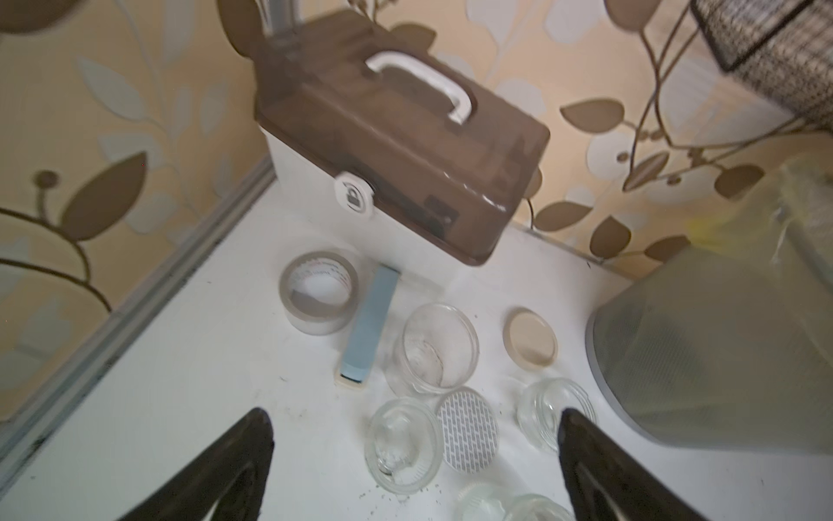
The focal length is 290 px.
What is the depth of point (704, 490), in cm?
40.0
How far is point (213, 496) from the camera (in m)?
0.068
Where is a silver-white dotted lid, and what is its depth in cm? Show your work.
Location: (464, 411)
Edges: (443, 434), (497, 425)
Apparent span = √((497 - 443)² + (434 - 425)²) = 55 px
Actual span ≈ 7.1 cm
Depth = focal length × actual span / apparent span = 290 × 7.1 / 55 = 37.4 cm
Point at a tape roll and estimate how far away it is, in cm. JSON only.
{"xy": [319, 279], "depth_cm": 41.5}
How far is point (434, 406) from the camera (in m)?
0.370
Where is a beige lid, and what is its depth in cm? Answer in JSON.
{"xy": [530, 342], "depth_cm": 43.6}
